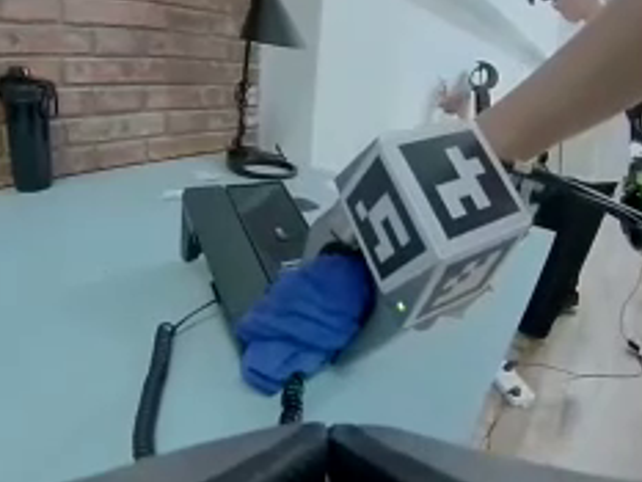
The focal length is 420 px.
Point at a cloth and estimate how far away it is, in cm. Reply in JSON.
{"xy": [307, 318], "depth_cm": 27.2}
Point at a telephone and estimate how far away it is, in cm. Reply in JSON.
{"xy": [243, 229], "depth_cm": 40.3}
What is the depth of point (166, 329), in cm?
33.1
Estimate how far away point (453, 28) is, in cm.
189.6
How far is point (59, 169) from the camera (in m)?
0.72
